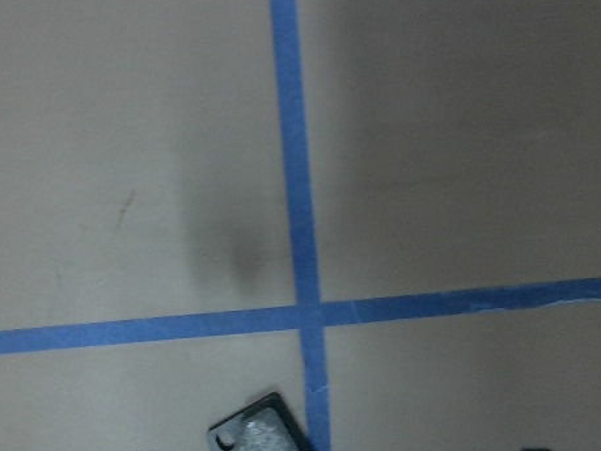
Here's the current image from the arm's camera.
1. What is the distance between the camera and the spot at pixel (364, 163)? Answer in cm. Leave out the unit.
23.4
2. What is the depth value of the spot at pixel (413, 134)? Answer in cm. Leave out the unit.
23.1
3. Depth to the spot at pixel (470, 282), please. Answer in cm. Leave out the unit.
24.1
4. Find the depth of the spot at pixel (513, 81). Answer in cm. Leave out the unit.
22.8
